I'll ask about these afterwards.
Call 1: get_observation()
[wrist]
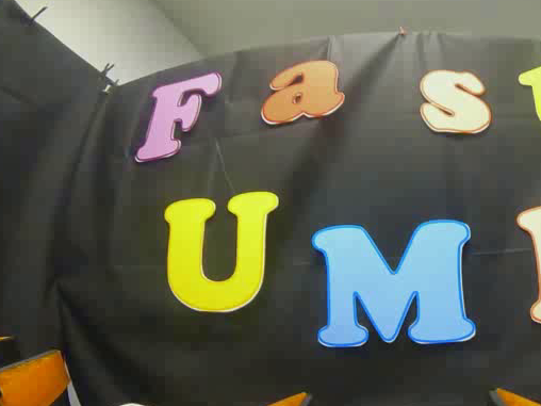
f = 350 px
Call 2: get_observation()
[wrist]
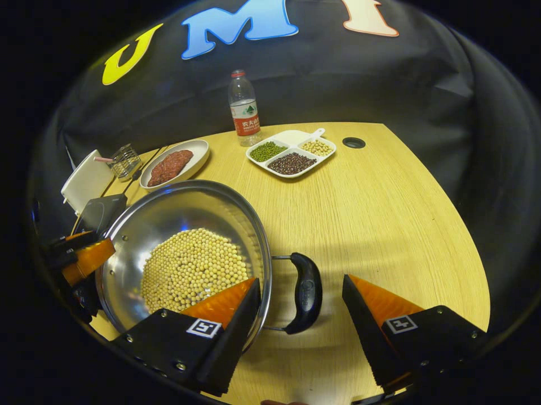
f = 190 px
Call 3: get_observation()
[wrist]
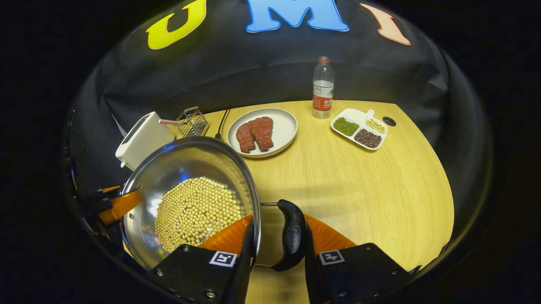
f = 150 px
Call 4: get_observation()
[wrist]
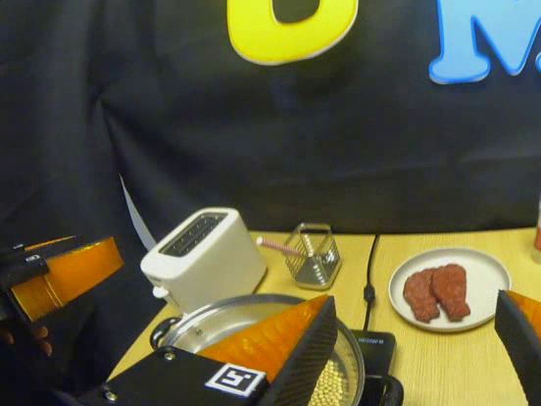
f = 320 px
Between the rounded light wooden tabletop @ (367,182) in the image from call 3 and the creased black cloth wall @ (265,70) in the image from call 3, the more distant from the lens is the creased black cloth wall.
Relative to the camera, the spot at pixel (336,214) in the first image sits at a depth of 31.0 inches.
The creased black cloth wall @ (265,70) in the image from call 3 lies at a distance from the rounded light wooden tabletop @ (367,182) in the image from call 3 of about 20.0 inches.
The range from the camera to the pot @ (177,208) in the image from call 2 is 9.9 inches.
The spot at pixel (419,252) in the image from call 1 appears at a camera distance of 26.8 inches.
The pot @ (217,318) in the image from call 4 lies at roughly 16.7 inches from the camera.
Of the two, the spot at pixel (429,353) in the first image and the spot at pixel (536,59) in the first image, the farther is the spot at pixel (536,59) in the first image.
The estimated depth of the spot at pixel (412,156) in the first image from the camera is 30.1 inches.
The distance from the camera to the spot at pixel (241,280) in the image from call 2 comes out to 7.4 inches.
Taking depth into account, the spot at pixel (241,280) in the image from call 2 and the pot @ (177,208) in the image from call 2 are 6.1 inches apart.
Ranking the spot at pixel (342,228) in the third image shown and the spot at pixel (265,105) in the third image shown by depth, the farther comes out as the spot at pixel (265,105) in the third image shown.
